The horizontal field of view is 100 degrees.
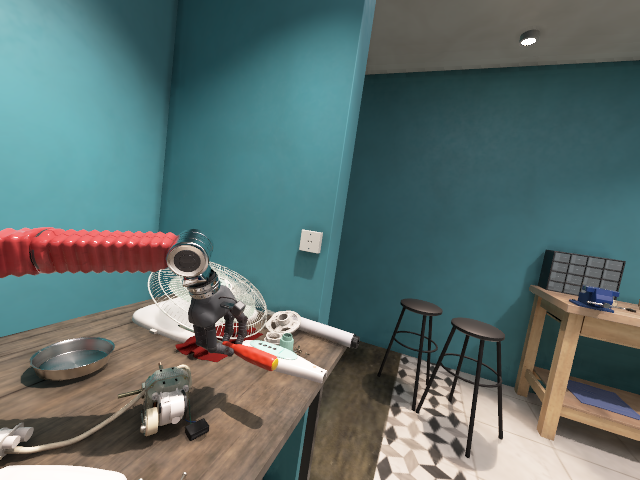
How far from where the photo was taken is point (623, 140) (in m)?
1.951

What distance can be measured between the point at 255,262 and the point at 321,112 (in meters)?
0.667

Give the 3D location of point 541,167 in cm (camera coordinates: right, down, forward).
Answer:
(175.8, -57.5, 213.0)

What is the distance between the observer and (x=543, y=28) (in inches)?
68.86

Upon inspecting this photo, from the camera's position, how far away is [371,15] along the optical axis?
1054mm

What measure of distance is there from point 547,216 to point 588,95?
92.9cm

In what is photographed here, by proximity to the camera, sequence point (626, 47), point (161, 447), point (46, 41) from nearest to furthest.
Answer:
point (161, 447) < point (46, 41) < point (626, 47)

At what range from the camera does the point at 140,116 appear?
1200mm

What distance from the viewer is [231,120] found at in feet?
3.885

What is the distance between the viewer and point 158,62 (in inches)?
48.58

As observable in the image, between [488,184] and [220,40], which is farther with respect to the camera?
[488,184]

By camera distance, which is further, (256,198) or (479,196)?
(479,196)

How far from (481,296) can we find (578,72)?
1.862m

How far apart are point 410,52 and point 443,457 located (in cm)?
279.2

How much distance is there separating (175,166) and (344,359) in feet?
6.371

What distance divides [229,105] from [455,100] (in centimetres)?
204.3

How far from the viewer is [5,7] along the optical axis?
79.5cm

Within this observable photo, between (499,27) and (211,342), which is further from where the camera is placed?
(499,27)

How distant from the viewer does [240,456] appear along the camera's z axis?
1.579 ft

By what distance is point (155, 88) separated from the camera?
1.241 m

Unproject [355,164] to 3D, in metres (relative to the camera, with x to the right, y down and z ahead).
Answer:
(0.353, -0.750, 2.665)

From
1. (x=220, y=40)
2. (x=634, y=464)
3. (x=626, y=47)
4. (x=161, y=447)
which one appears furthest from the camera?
(x=626, y=47)

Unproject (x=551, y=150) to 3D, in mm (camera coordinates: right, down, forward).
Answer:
(1814, -701, 2103)
